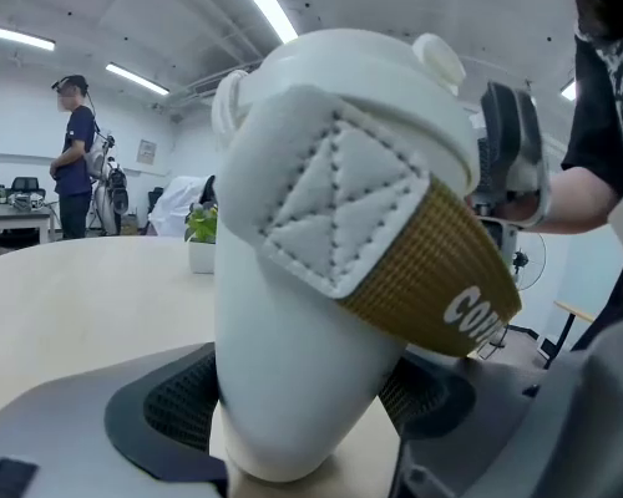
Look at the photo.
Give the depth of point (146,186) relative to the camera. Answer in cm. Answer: 353.4 cm
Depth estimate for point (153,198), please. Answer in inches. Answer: 141.7 in
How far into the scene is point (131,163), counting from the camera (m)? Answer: 3.025 m
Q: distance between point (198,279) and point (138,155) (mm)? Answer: 5199 mm
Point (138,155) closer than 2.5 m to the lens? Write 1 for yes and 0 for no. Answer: 0
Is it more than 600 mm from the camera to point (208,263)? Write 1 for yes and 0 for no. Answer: 0
